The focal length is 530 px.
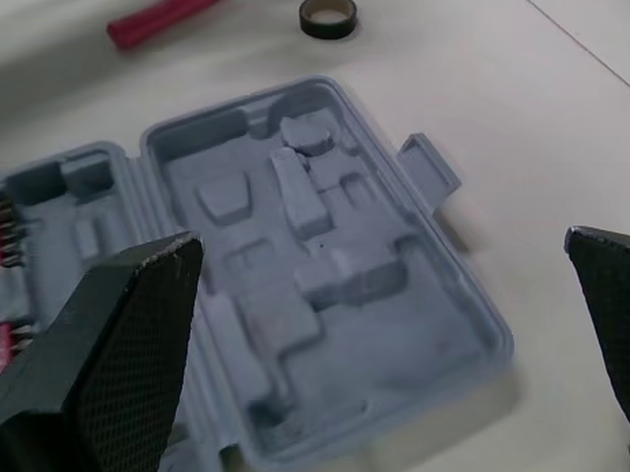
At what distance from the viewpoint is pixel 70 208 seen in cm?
29.0

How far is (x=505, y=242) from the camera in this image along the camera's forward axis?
265 mm

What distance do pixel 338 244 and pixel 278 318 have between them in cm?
4.7

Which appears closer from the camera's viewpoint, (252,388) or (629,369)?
(629,369)

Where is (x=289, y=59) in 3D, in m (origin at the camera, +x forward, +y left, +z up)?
(0.356, 0.017, 0.120)

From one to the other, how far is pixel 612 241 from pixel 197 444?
17.2cm

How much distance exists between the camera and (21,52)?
0.377m

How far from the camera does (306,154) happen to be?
0.987ft

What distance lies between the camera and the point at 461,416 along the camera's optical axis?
0.728 feet

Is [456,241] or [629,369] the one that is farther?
[456,241]

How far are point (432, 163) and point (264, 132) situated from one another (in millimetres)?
102

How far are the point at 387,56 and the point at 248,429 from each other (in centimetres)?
25.4

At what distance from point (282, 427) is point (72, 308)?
0.161 m

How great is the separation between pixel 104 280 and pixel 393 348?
177mm

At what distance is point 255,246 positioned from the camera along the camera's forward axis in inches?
10.53

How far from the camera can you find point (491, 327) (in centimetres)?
22.8

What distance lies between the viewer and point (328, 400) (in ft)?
0.731

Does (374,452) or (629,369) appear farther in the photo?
(374,452)

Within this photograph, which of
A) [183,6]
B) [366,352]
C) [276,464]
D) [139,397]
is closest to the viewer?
[139,397]

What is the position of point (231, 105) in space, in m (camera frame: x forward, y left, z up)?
(0.308, 0.048, 0.076)

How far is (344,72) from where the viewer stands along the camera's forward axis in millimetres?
346

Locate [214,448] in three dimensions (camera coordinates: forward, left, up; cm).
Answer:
(20.6, 3.7, -7.9)

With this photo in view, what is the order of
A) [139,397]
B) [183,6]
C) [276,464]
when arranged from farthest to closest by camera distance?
[183,6] → [276,464] → [139,397]
